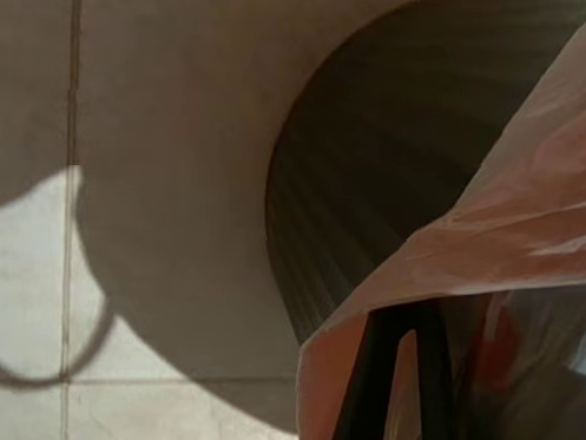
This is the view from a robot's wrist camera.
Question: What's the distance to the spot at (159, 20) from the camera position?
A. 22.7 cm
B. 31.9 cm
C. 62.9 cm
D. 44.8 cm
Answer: B.

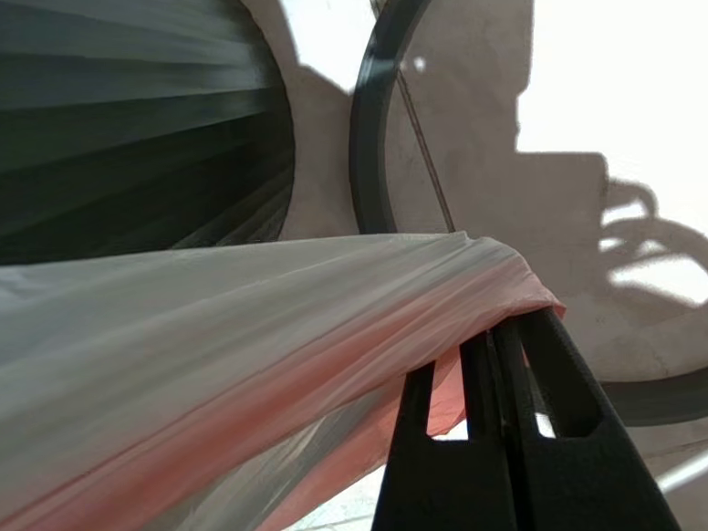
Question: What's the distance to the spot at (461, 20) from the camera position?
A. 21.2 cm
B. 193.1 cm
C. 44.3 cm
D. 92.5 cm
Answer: A.

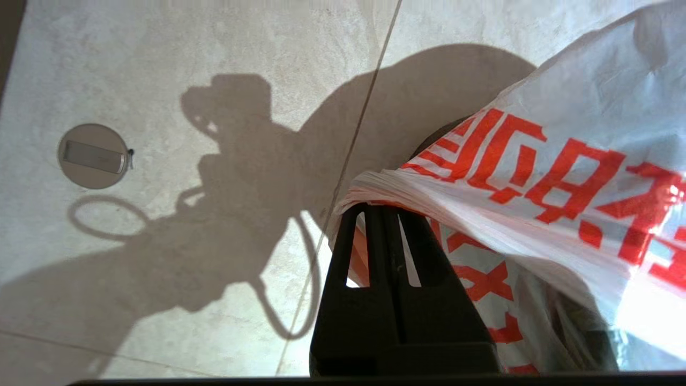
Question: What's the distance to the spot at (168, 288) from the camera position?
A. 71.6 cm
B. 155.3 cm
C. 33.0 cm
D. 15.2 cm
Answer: C.

